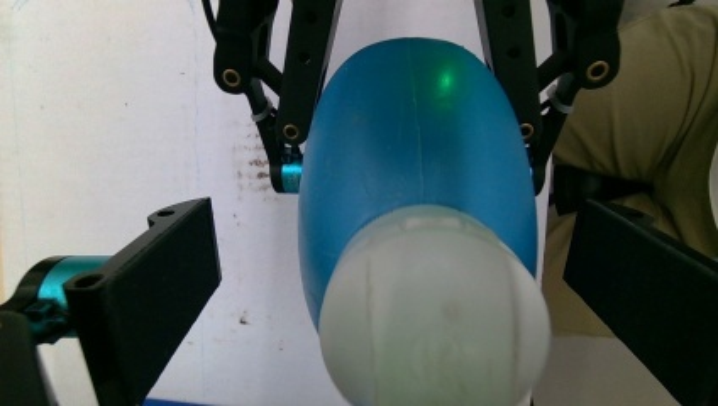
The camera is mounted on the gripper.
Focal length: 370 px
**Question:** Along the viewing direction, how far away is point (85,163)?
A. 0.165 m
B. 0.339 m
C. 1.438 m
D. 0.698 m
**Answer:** B

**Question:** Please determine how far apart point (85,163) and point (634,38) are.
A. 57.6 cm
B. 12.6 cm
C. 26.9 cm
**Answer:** A

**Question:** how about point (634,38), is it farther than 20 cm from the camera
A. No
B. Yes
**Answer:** B

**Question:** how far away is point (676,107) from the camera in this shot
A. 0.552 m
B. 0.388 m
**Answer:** B

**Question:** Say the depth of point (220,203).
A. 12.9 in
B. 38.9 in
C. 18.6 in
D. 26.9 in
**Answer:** A

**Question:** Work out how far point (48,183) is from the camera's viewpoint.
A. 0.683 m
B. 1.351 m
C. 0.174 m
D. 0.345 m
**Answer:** D

